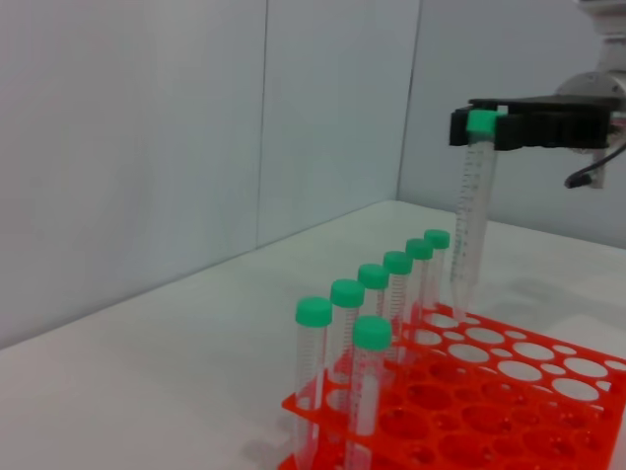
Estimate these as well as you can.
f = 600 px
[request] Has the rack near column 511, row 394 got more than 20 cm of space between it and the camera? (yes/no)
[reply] yes
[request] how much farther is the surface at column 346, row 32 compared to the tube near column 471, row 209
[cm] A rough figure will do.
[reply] roughly 36 cm
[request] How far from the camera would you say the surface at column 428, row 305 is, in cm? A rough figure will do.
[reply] roughly 48 cm
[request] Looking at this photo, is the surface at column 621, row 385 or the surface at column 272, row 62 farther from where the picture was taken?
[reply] the surface at column 272, row 62
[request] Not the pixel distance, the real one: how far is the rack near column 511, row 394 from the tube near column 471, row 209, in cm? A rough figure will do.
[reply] roughly 13 cm
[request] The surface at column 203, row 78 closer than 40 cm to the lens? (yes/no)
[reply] no
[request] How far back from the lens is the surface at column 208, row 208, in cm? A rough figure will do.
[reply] roughly 67 cm
